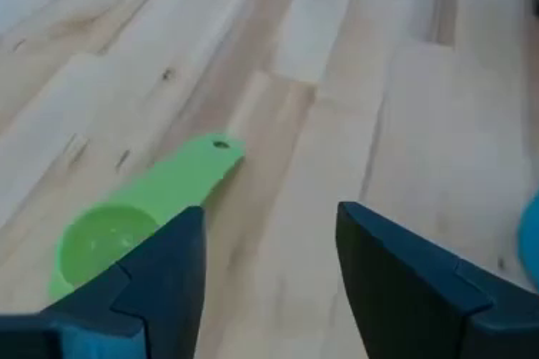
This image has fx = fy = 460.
Tell me the horizontal and vertical moves to align the end effector with the small green flat-handled cup at [110, 241].

2.7 inches left, 2.7 inches down

Range to the small green flat-handled cup at [110, 241]?

9.1 inches

